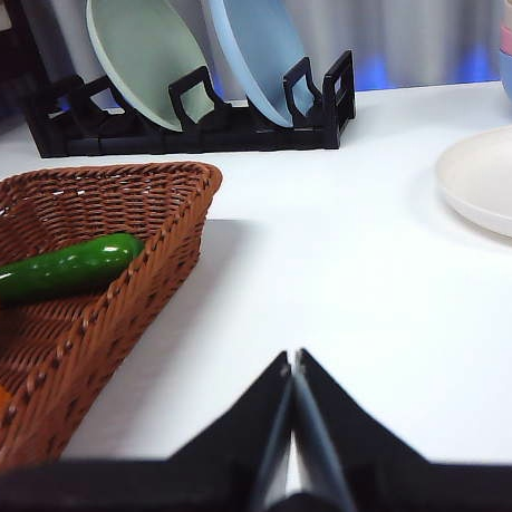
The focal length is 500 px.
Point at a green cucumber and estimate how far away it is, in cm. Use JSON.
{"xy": [68, 269], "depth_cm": 33.3}
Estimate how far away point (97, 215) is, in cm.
41.6
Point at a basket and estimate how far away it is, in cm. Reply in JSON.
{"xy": [119, 290], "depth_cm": 26.2}
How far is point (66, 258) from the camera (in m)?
0.336
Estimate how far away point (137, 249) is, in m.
0.337
